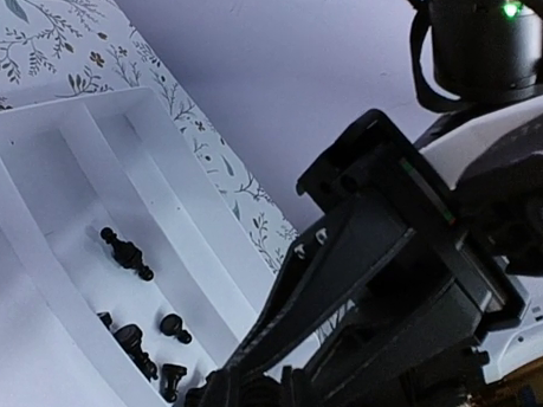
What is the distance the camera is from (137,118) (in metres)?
0.32

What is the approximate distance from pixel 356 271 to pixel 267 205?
1.127ft

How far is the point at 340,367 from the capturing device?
12.8cm

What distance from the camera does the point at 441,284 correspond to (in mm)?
126

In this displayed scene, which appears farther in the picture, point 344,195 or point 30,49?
point 30,49

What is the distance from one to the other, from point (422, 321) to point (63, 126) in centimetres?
24.5

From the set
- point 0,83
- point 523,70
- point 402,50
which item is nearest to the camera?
point 523,70

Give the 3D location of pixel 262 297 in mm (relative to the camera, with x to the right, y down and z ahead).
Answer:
(-8, 80, 339)

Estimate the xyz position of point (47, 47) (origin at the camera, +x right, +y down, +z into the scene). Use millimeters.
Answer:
(-178, -122, 270)

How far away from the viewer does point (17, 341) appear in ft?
0.54

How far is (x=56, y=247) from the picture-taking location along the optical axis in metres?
0.21

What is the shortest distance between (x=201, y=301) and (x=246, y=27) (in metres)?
0.33

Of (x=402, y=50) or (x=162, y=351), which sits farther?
(x=402, y=50)

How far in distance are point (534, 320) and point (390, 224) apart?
0.29 meters

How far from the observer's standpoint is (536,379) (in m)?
2.68

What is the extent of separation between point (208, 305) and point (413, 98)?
344 millimetres

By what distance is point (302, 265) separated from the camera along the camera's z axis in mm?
154

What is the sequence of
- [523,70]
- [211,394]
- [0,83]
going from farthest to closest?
[0,83], [523,70], [211,394]

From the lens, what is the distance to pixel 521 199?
7.6 cm

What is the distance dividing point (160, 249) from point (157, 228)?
14 millimetres

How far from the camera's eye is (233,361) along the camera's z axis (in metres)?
0.12

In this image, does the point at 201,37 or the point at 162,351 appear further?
the point at 201,37

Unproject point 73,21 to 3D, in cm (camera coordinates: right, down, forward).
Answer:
(-18.0, -16.4, 31.1)
